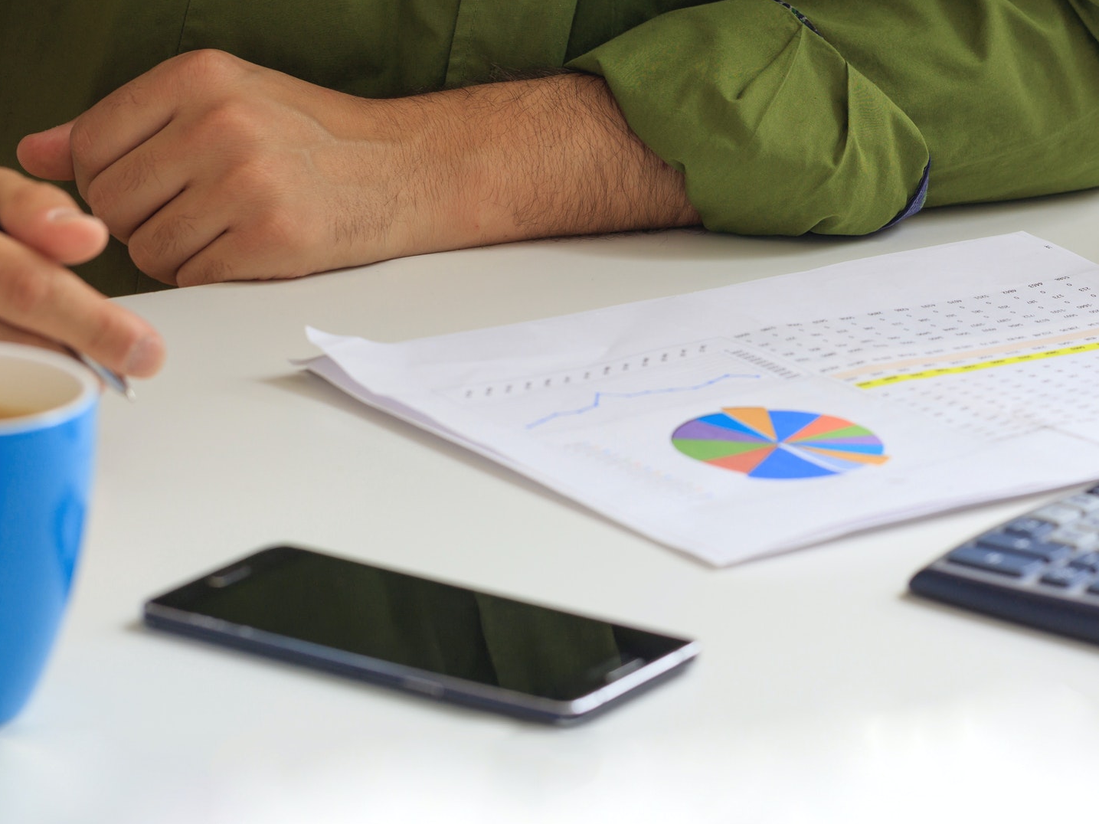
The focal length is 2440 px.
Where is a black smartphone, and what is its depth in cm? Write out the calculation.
Location: (420, 632)
Endpoints: (149, 600), (678, 669)
Span in the image = √((678 - 149)² + (669 - 600)²) = 533 px
Actual span ≈ 12.2 cm
Distance from the camera = focal length × actual span / span in the image = 2440 × 12.2 / 533 = 55.8 cm
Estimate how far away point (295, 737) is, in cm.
52.7
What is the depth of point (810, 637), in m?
0.58
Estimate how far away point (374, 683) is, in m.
0.55
